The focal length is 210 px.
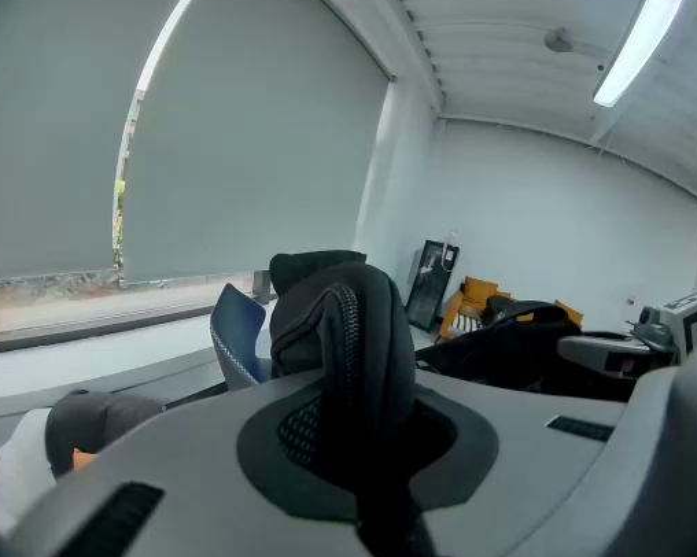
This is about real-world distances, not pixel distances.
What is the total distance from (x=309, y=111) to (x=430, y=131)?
177.6cm

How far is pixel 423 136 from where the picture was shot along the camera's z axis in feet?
6.366

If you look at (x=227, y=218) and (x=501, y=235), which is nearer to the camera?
(x=227, y=218)

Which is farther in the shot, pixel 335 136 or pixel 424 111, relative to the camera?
pixel 424 111

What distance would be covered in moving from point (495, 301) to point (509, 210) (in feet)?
3.606

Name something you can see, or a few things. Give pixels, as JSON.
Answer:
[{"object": "padded strap", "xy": [342, 351]}]

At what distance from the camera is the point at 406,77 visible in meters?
1.368

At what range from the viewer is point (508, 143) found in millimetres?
1756

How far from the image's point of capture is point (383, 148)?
1628mm

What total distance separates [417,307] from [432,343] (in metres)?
0.456

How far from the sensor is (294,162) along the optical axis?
1.097 m

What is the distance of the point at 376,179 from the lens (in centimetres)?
171.5

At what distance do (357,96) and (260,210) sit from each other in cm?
114.9

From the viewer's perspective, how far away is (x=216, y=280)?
1.297 m

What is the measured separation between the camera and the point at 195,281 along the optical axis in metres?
1.173

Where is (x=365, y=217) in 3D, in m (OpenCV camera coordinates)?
(0.155, -0.558, 1.833)

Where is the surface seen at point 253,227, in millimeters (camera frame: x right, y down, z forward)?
(-524, -277, 1060)

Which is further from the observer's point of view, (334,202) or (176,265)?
(334,202)
